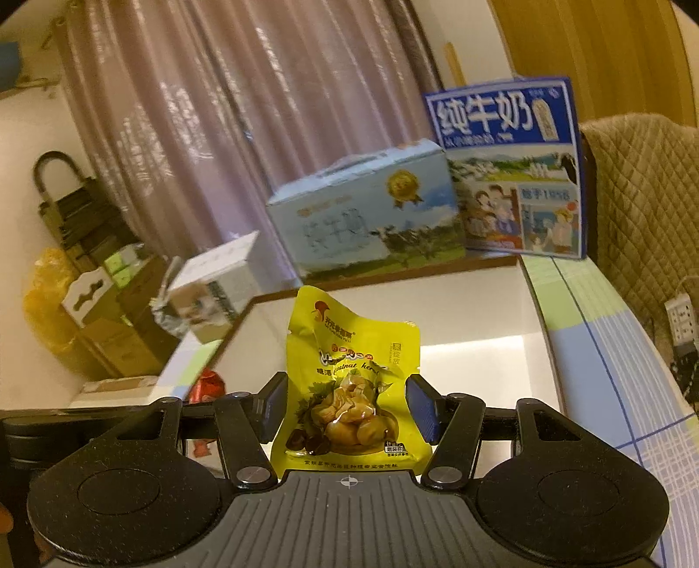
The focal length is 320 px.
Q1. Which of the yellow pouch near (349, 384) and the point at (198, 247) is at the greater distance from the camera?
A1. The point at (198, 247).

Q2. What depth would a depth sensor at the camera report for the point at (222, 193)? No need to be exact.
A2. 1454 mm.

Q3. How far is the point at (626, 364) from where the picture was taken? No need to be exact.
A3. 267 mm.

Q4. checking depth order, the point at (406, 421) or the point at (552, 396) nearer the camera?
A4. The point at (406, 421).

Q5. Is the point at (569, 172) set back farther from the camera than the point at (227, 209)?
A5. No.

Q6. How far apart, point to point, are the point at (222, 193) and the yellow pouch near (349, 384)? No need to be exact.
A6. 1560 mm.

